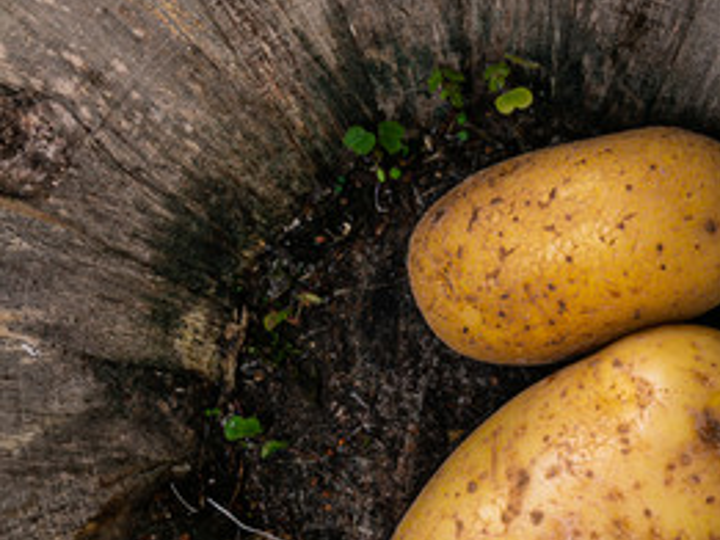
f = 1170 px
physical length of the seedling at x=492, y=84:
1.0 inches.
the seedling at x=492, y=84–the yellow potato at x=611, y=502 distance:
4.1 inches.
lens-to-yellow potato at x=611, y=502 distance:
8.7 inches.
